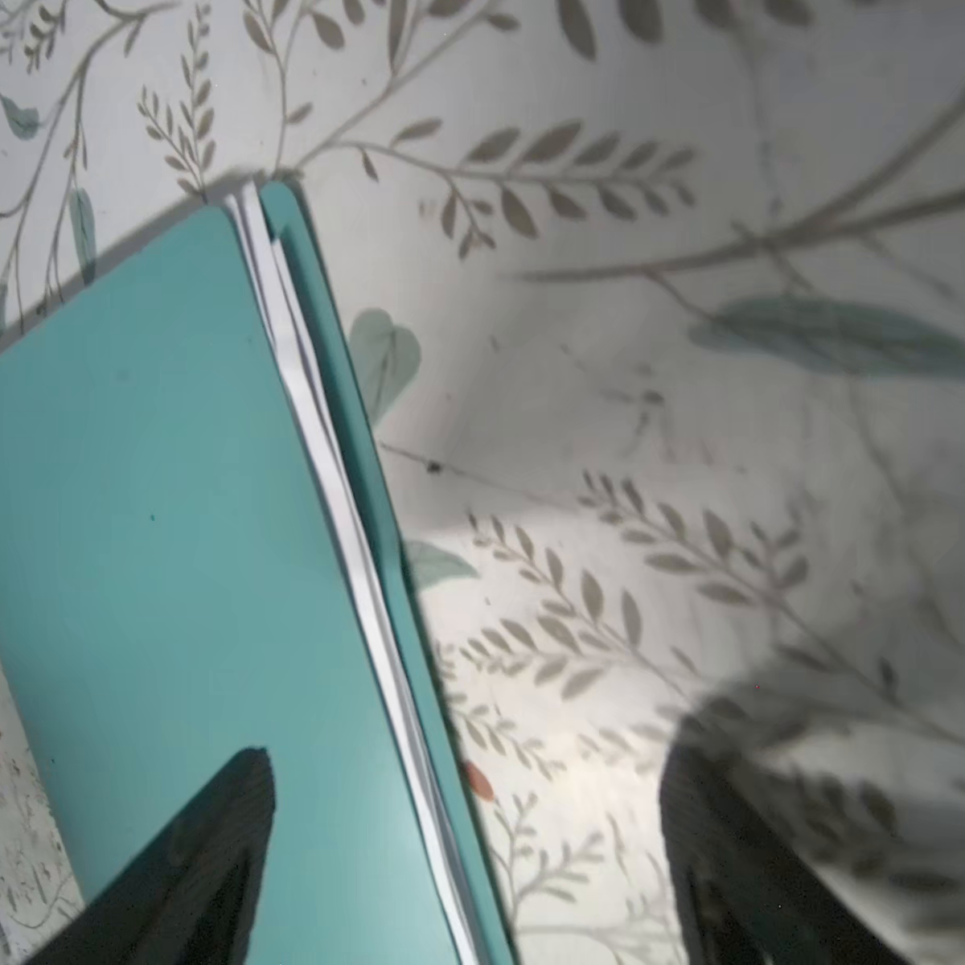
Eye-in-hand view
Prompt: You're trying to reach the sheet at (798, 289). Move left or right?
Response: Confirmed: right.

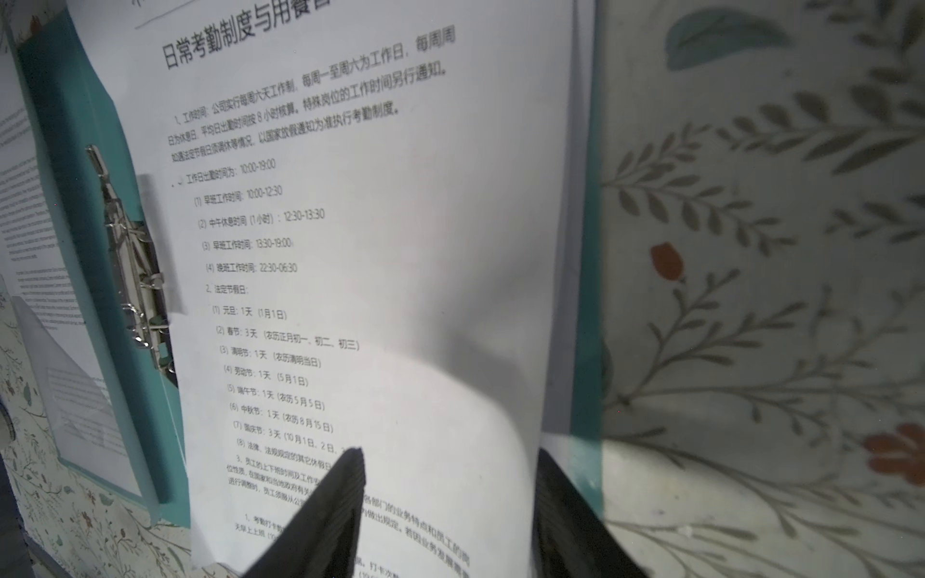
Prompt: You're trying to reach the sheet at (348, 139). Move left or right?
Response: Confirmed: left.

